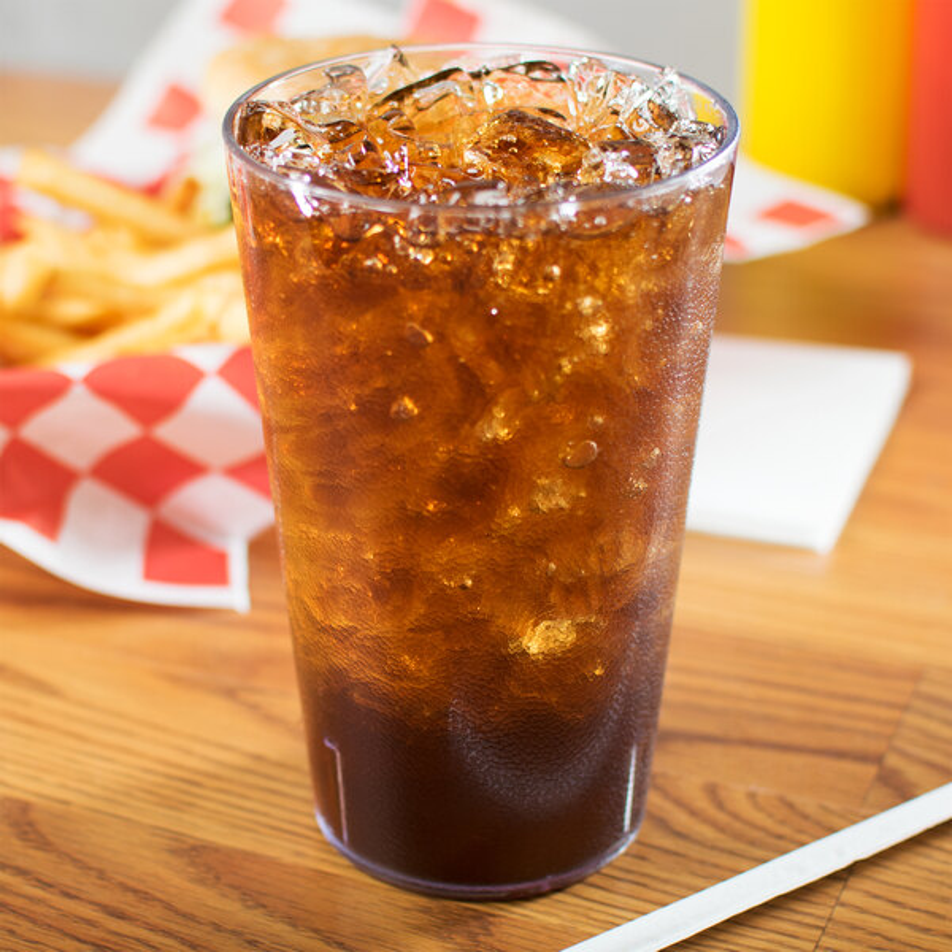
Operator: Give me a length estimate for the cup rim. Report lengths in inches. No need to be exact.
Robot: 3 inches.
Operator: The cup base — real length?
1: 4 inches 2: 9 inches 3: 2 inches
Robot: 3: 2 inches
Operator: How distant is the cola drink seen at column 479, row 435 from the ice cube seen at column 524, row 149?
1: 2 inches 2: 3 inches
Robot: 1: 2 inches
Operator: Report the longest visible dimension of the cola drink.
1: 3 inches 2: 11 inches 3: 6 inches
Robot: 3: 6 inches
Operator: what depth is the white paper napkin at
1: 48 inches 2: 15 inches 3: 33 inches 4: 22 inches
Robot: 4: 22 inches
